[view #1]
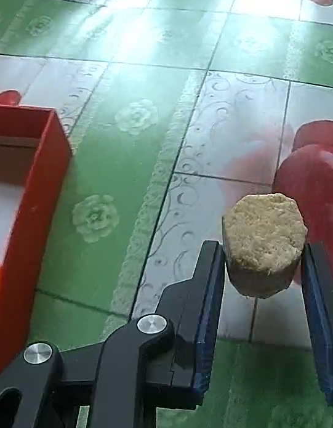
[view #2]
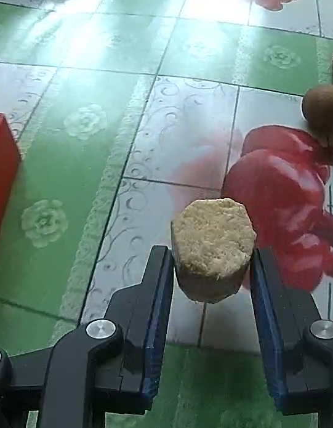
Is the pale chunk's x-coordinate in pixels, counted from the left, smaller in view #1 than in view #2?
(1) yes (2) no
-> (2)
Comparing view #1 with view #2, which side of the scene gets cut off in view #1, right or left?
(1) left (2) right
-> (2)
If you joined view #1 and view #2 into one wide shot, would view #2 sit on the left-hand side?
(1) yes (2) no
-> (2)
